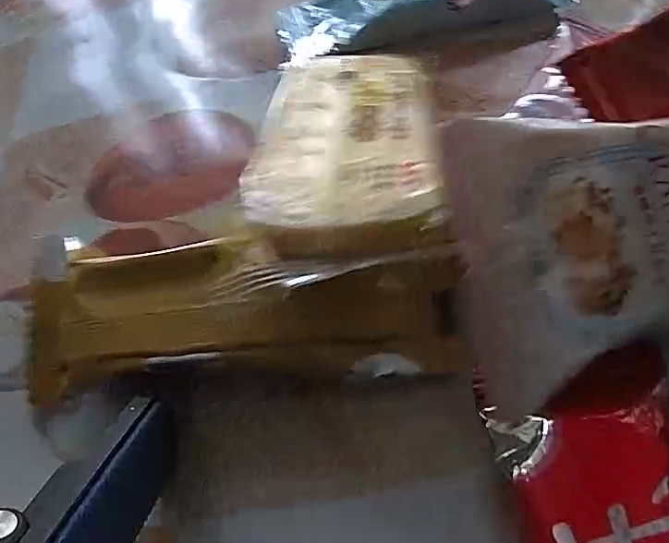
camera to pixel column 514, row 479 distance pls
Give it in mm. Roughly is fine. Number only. 90
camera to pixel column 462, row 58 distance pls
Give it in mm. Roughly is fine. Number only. 155
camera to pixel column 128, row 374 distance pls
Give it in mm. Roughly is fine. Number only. 119
